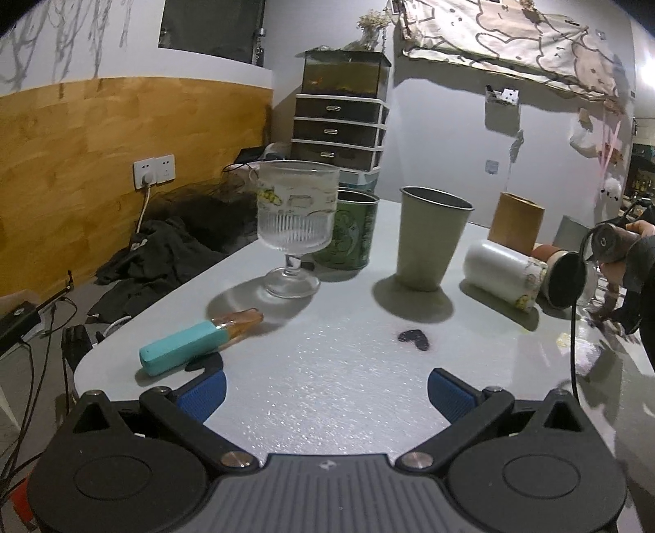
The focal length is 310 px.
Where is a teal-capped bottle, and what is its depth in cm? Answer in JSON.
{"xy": [197, 342], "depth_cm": 20.6}
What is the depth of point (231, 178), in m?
1.073
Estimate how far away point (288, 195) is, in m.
0.239
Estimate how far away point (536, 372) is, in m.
0.229
